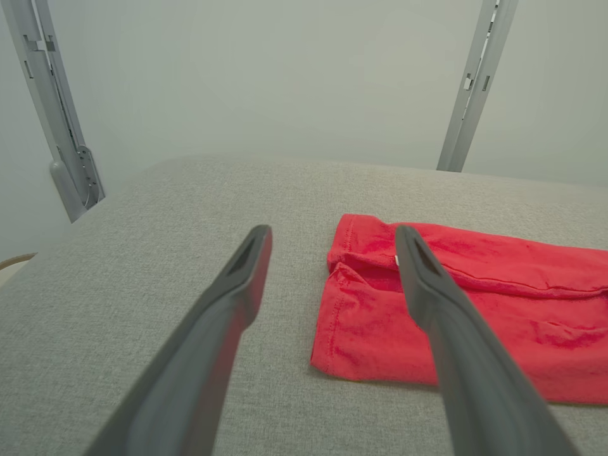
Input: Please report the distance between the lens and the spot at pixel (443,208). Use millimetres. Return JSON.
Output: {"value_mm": 386}
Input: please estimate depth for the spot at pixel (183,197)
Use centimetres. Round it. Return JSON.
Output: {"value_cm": 40}
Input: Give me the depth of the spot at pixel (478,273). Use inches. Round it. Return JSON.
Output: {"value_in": 11}
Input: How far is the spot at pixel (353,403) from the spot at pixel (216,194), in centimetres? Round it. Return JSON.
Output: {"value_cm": 29}
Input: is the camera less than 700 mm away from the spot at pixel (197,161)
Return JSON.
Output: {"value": true}
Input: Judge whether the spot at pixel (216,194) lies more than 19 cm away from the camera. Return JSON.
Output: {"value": true}
